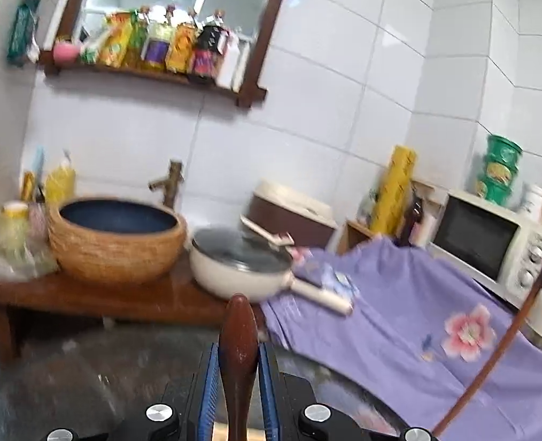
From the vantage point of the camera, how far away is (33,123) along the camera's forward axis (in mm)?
854

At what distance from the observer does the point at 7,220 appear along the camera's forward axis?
65.7 cm

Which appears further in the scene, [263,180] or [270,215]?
[263,180]

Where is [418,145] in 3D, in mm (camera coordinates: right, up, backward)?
(645, 341, -1315)

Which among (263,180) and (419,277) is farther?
(263,180)

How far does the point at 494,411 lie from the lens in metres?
0.540

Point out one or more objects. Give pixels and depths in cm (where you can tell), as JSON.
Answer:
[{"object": "spoon", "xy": [238, 377], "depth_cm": 10.2}, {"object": "glass table", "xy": [38, 387]}]

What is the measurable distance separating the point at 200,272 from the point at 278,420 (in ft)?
2.542

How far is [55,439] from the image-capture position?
0.050 metres

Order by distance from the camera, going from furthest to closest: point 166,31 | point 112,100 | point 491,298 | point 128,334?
point 112,100 > point 166,31 > point 491,298 > point 128,334

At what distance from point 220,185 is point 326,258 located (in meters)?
0.454

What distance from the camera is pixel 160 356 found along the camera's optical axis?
554mm

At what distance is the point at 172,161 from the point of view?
99.7 centimetres

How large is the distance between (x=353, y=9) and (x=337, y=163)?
680 millimetres

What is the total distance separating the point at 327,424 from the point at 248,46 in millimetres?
1191

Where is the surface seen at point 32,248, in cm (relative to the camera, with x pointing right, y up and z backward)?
(-58.6, -4.9, -65.3)

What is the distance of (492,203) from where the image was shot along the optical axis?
86.6 centimetres

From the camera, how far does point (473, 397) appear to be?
609 mm
